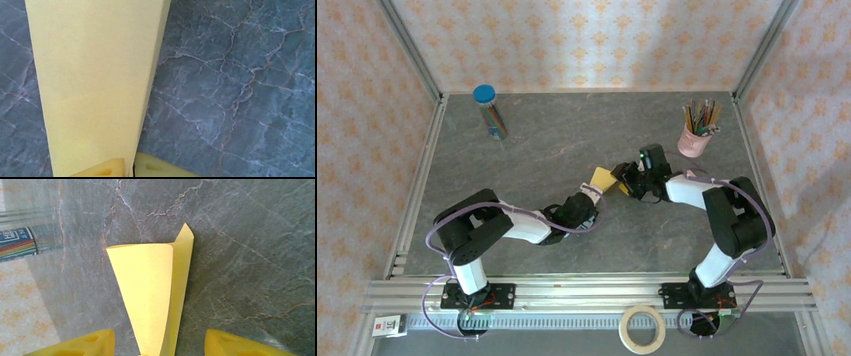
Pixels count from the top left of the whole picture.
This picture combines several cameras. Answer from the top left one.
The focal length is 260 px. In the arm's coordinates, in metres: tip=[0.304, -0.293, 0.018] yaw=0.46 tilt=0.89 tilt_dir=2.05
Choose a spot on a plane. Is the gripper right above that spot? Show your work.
Plane: at (99, 47)
Going straight down, the gripper lands at: (132, 169)
Gap right in the picture ≈ -0.014 m
Gap up in the picture ≈ 0.052 m
Picture right, in the arm's axes = (cos(yaw), sin(yaw)) = (cos(0.46), sin(0.46)) = (0.896, 0.444)
Picture up, in the arm's axes = (-sin(yaw), cos(yaw)) = (-0.444, 0.896)
Move = gap right × picture right + gap up × picture up = -0.014 × (0.896, 0.444) + 0.052 × (-0.444, 0.896) = (-0.036, 0.040) m
Target = tip + move = (0.304, -0.293) + (-0.036, 0.040) = (0.268, -0.253) m
Length of the move = √((-0.036)² + 0.040²) = 0.054 m
Lined up (within 0.02 m)? 0.054 ≥ 0.02, so no
